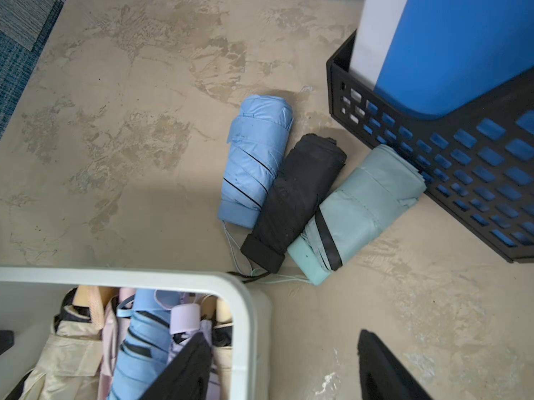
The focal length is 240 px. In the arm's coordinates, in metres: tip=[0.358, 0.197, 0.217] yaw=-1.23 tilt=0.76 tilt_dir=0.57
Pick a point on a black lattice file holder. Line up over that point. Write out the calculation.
Black lattice file holder: pixel (501, 166)
Where the gripper would land: (321, 306)
Error right in the image ≈ 0.140 m
Error up in the image ≈ 0.101 m
Image right, in the arm's axes = (cos(yaw), sin(yaw)) = (cos(-1.23), sin(-1.23)) = (0.334, -0.942)
Image up, in the arm's axes = (-sin(yaw), cos(yaw)) = (0.942, 0.334)
Move = error right · image right + error up · image up = 0.140 · (0.334, -0.942) + 0.101 · (0.942, 0.334) = (0.142, -0.098) m
Goal = tip + move = (0.358, 0.197) + (0.142, -0.098) = (0.500, 0.099) m
Distance to move = √(0.142² + (-0.098)²) = 0.173 m
Lined up already (within 0.02 m)? 0.173 ≥ 0.02, so no
